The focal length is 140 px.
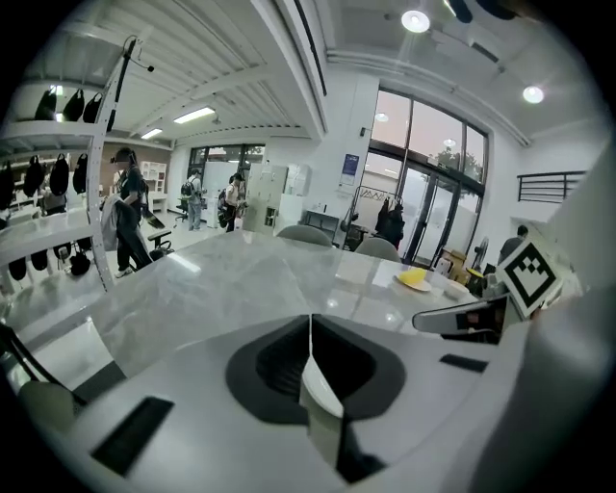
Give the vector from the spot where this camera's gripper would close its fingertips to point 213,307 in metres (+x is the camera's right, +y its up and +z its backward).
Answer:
(-0.174, -0.054, -0.103)

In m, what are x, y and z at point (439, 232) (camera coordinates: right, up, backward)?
(3.435, 0.341, -3.083)

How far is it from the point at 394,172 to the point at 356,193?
1160 millimetres

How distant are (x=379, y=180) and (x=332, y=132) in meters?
1.594

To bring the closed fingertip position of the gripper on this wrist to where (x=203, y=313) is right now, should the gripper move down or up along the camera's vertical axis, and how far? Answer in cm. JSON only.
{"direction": "down", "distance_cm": 5.8}

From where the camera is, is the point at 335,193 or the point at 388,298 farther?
the point at 335,193

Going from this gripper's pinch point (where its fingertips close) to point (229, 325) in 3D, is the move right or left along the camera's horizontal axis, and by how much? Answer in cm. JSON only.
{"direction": "left", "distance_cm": 13.0}

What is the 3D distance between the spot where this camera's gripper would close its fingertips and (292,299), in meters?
0.190

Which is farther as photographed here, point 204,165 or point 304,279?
point 204,165

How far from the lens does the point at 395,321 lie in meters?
0.271

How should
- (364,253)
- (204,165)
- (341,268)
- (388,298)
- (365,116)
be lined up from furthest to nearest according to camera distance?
1. (204,165)
2. (365,116)
3. (364,253)
4. (341,268)
5. (388,298)

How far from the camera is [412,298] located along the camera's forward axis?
1.219ft

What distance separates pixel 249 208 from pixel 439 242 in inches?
193.90

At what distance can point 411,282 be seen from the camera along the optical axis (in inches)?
18.02

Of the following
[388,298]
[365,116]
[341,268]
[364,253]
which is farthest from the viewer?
[365,116]

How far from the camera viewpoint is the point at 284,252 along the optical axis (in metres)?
0.516

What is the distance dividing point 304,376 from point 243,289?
0.204 m

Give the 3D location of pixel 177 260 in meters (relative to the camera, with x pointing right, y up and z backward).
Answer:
(-0.345, -0.040, -0.303)

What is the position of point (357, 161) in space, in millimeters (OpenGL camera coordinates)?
(1082, 1896, -2916)

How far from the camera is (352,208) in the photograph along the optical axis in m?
3.145

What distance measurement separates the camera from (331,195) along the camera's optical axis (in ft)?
10.473

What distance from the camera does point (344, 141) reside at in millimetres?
2860

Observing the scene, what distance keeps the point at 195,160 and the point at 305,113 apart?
4.138 metres

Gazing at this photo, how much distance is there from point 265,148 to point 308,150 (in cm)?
115.6

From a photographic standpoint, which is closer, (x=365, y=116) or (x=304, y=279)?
(x=304, y=279)

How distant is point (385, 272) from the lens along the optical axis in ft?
1.773

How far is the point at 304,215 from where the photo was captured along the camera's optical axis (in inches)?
124.47
